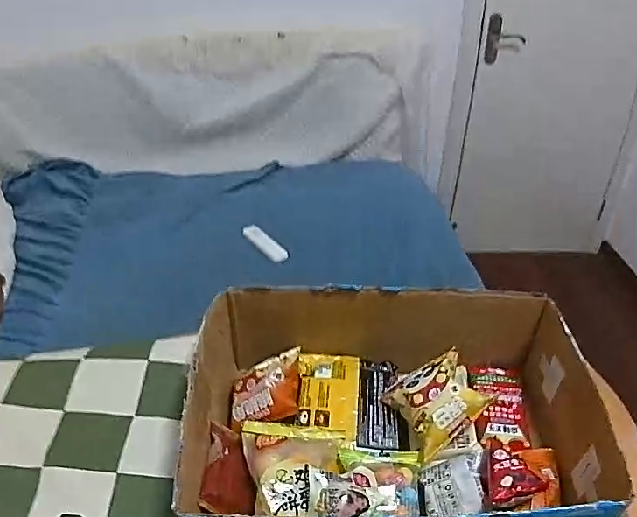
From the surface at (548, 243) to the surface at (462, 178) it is fifty-eight centimetres.
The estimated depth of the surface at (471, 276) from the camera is one hundred thirty centimetres.
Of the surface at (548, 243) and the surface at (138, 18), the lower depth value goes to the surface at (138, 18).
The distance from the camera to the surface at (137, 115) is one hundred sixty centimetres.
